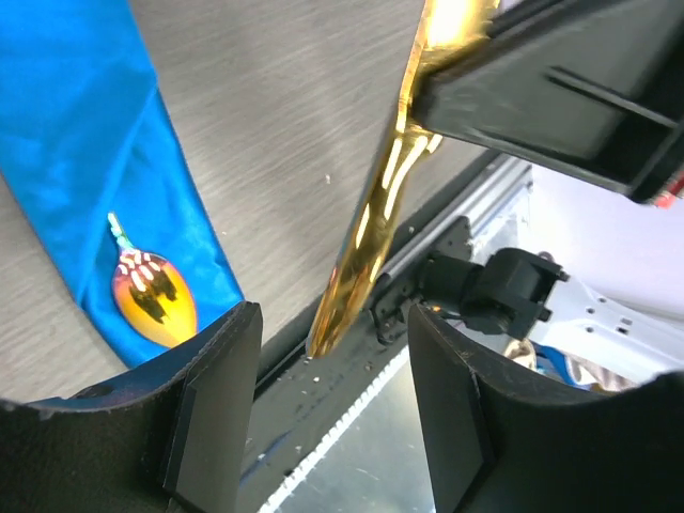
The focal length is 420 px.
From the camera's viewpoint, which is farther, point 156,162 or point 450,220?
point 450,220

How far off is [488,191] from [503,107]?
1.692ft

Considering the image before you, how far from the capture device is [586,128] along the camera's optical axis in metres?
0.134

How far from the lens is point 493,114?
0.389 feet

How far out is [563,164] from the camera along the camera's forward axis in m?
0.131

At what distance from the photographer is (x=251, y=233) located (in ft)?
1.091

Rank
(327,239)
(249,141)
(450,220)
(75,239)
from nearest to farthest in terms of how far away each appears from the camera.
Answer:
1. (75,239)
2. (249,141)
3. (327,239)
4. (450,220)

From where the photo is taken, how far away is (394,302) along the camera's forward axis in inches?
18.78

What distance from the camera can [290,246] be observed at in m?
0.363

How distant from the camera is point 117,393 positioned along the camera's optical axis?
7.0 centimetres

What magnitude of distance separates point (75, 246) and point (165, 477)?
0.205 m

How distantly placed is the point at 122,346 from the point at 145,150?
0.123 metres

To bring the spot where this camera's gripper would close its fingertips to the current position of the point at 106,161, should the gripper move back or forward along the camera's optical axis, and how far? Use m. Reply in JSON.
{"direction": "forward", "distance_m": 0.079}

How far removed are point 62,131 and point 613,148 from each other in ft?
0.816

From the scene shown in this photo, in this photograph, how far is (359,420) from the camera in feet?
1.604

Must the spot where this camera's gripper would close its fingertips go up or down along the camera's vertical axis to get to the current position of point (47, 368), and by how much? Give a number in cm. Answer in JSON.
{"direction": "down", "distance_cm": 4.7}

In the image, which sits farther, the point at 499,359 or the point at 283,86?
the point at 283,86

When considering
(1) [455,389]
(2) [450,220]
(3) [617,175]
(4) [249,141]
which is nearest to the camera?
(1) [455,389]

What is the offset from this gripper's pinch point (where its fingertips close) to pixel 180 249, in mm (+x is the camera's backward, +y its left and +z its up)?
(-129, 105, 24)

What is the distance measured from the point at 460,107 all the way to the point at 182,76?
219 millimetres

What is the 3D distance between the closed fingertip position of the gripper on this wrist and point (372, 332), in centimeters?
32.8

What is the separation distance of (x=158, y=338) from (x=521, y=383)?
0.796 feet

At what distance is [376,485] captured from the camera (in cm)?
54.8

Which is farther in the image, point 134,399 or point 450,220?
point 450,220

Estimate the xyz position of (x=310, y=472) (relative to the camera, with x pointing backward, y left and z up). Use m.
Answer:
(-0.444, 0.035, -0.228)

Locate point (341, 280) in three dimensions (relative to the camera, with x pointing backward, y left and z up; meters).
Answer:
(-0.153, 0.001, -0.008)

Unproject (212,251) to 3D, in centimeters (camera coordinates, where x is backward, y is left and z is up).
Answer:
(-29.5, 9.2, 0.5)
